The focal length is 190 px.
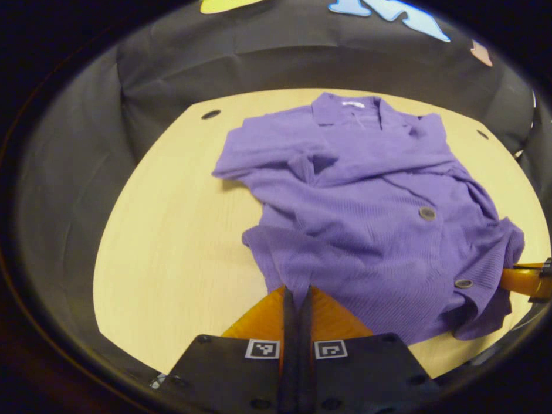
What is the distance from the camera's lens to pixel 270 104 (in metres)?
0.45

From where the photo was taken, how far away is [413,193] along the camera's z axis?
20.1 cm

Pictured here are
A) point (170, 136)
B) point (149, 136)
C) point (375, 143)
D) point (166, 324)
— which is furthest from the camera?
point (149, 136)

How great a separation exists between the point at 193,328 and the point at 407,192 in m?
0.33

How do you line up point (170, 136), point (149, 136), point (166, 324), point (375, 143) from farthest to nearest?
point (149, 136), point (170, 136), point (375, 143), point (166, 324)

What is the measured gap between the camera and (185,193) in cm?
28.6

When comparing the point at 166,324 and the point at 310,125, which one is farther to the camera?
the point at 310,125

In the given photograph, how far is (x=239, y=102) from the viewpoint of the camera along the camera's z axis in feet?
1.65

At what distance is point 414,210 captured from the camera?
18.7 centimetres

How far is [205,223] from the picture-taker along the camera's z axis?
243mm

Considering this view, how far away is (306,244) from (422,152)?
25.9 centimetres

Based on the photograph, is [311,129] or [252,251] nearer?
[252,251]

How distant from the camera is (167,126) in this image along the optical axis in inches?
29.18

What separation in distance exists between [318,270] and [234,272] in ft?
0.32

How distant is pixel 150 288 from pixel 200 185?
0.20 metres

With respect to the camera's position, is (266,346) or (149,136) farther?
(149,136)

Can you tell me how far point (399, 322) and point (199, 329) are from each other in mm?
211

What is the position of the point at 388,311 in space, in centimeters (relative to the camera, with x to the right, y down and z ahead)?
(9.8, 10.8, 12.2)

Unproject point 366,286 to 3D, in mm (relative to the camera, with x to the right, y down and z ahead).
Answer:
(83, 84, 144)

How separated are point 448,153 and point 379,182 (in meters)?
0.18

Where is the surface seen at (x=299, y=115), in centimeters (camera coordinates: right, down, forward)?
(4.3, -21.6, 34.6)

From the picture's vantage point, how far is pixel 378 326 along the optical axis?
0.11 metres

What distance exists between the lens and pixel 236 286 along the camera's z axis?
0.19m
